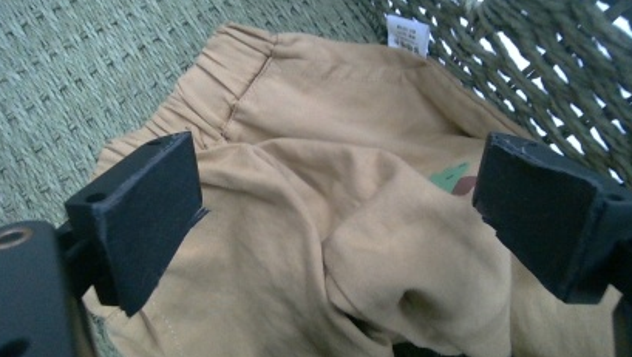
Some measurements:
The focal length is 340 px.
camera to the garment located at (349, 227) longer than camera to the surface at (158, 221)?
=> yes
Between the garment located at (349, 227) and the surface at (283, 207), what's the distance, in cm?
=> 2.9 cm
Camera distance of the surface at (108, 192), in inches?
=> 2.6 in
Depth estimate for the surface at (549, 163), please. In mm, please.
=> 75 mm
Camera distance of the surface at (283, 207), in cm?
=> 13.0 cm
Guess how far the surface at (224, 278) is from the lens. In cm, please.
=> 14.3 cm
